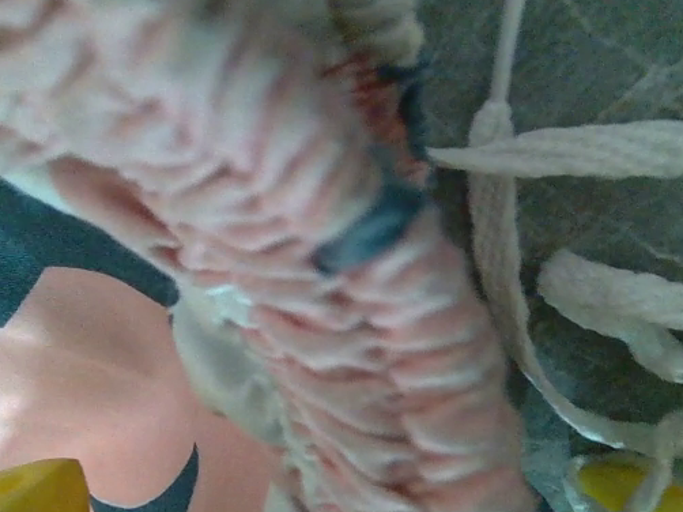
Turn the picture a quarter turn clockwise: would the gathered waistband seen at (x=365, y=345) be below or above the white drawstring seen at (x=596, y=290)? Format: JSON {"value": "above"}
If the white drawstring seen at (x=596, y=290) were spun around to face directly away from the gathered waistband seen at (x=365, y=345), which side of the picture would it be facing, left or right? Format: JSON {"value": "right"}
